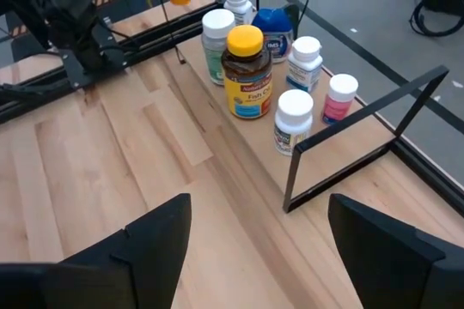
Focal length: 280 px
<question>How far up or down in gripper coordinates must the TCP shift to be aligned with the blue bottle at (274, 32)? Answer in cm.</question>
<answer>In the gripper's own frame, the vertical correction needed to align with the blue bottle at (274, 32) is 8.7 cm up.</answer>
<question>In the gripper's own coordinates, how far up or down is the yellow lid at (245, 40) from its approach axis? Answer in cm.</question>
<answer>For the arm to point straight at the yellow lid at (245, 40), its up/down shift in gripper coordinates is 7.0 cm up.</answer>
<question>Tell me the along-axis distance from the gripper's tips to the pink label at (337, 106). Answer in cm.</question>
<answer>Around 30.3 cm forward.</answer>
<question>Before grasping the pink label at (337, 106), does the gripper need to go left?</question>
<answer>no</answer>
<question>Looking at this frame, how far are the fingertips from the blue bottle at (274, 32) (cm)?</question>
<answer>Approximately 42.5 cm.</answer>
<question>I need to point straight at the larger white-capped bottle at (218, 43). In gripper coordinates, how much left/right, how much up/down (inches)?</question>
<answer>The in-plane displacement from the gripper axis to the larger white-capped bottle at (218, 43) amounts to 1.5 in left and 2.7 in up.</answer>
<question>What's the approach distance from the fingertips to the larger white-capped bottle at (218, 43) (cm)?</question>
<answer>Roughly 36.4 cm ahead of the tips.</answer>
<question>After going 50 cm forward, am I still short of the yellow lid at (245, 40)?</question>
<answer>no</answer>
